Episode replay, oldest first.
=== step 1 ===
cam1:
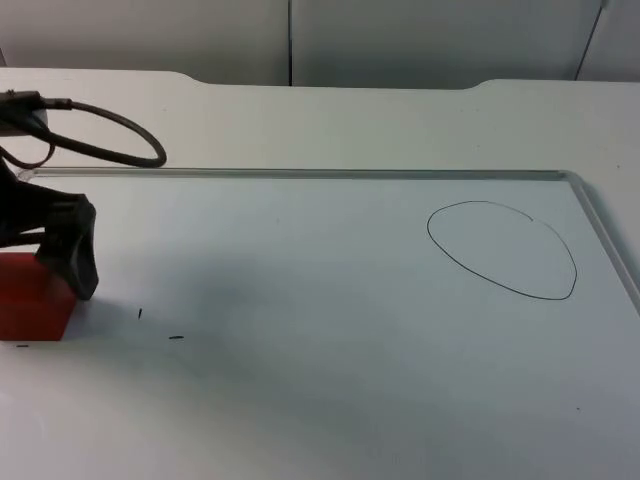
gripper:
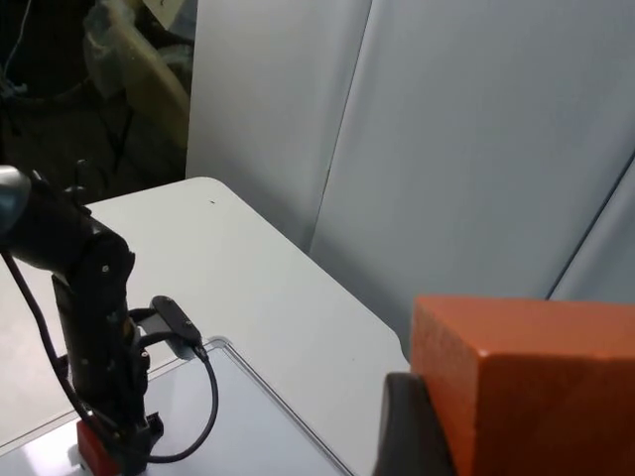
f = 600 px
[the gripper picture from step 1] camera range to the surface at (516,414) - 8.1 cm
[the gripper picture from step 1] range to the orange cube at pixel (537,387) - 8.1 cm
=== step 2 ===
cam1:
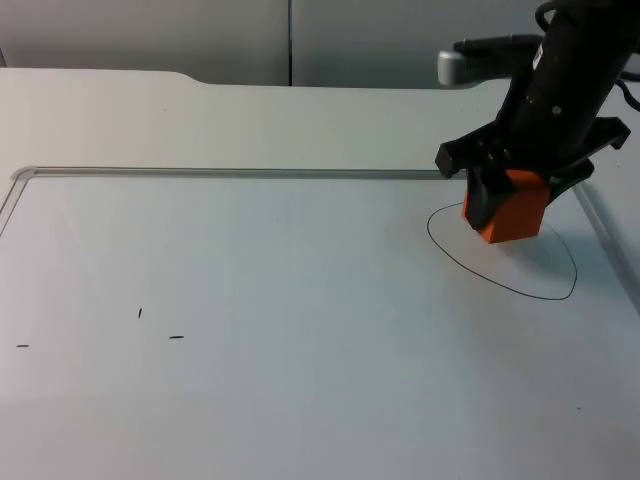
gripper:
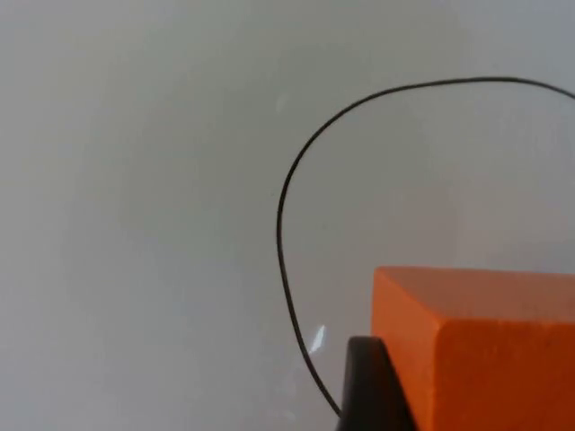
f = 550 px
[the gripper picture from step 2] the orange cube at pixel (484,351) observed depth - 7.7 cm
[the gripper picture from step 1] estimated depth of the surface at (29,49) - 251.2 cm
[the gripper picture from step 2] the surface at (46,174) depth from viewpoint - 15.6 cm
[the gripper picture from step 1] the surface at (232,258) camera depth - 95.9 cm
